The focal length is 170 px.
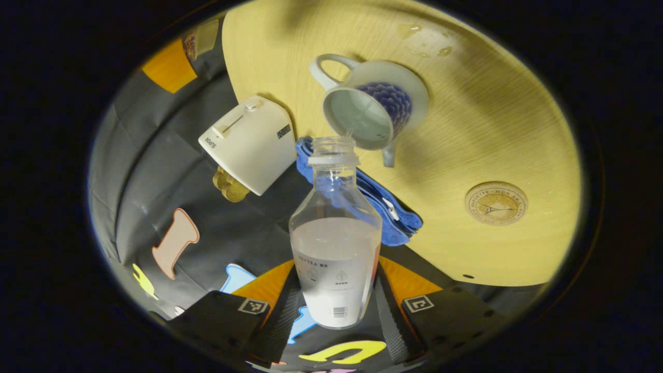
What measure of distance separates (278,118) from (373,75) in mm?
238

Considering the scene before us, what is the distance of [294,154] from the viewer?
1.329 ft

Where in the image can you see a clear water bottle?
[336,243]

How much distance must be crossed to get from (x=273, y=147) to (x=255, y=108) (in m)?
0.105

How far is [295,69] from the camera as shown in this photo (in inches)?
7.25

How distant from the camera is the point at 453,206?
0.236 m

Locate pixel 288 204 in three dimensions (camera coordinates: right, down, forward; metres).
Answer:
(-0.124, 0.040, 0.441)

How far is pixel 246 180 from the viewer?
303mm

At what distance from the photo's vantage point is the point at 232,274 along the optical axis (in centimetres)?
35.3

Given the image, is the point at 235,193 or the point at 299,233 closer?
the point at 299,233

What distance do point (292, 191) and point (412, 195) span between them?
0.311 meters

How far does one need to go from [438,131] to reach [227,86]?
2.151 feet

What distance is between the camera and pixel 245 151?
0.857 feet

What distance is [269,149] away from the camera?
310mm

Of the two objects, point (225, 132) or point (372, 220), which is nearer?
point (372, 220)

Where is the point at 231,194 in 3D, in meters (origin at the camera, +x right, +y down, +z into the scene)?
(-0.229, 0.006, 0.322)

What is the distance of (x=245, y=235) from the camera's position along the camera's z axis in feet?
1.292

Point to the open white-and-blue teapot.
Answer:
[373, 103]

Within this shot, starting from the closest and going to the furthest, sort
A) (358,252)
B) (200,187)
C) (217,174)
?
(358,252), (217,174), (200,187)

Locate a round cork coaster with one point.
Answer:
(496, 203)
